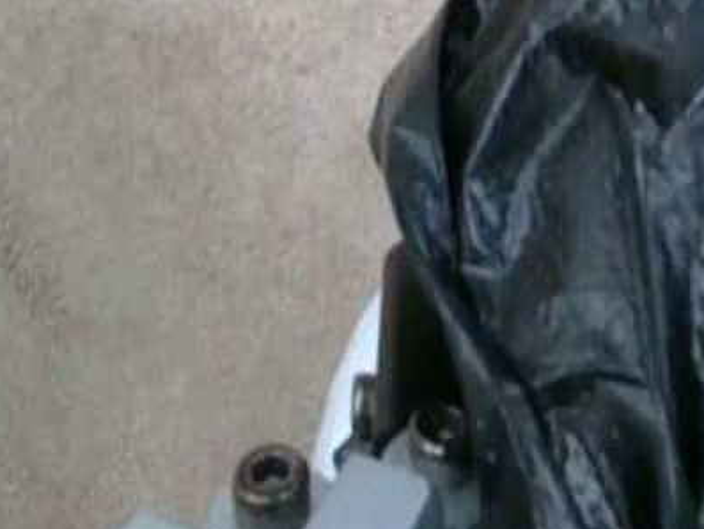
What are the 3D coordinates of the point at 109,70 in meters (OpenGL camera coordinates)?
(-0.143, 0.088, -0.530)

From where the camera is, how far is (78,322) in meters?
0.483

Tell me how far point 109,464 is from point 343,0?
28.0 centimetres

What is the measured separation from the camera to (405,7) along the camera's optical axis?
61.4cm

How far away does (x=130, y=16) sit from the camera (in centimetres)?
54.5

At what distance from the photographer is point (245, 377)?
50.3cm

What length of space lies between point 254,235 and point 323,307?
5.3 centimetres

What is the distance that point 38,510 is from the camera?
0.451 m

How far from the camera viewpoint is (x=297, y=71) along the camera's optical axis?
57.2cm

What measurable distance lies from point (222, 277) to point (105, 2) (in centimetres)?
15.0

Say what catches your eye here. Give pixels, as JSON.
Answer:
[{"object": "black bag", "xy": [596, 173]}]

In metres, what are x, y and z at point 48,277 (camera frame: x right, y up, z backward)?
(-0.162, -0.005, -0.485)

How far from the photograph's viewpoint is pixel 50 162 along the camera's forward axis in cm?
50.4

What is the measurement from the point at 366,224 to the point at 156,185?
0.129 metres

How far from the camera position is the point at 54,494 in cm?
45.6
